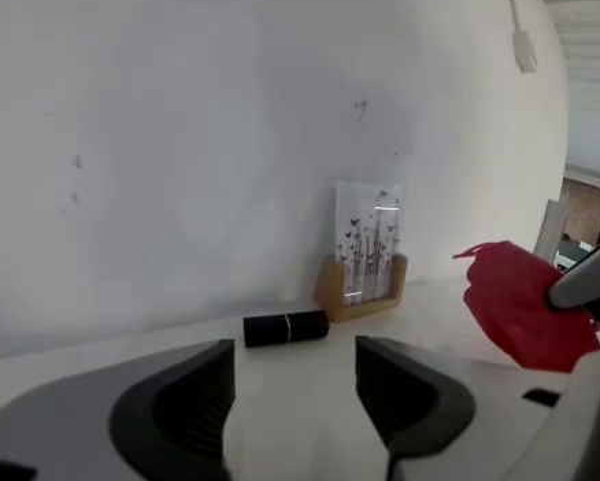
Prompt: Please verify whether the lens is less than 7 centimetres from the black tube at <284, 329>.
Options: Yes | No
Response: No

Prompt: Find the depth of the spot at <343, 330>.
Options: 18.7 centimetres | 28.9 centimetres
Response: 18.7 centimetres

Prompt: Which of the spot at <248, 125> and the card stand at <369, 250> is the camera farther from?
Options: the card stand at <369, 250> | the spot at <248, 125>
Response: the card stand at <369, 250>

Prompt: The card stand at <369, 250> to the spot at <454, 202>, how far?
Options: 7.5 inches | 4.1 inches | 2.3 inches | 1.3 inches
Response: 7.5 inches

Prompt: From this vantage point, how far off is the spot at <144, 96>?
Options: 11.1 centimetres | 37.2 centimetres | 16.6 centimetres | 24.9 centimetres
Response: 11.1 centimetres

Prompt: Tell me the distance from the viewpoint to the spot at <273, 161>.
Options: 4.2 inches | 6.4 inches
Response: 6.4 inches

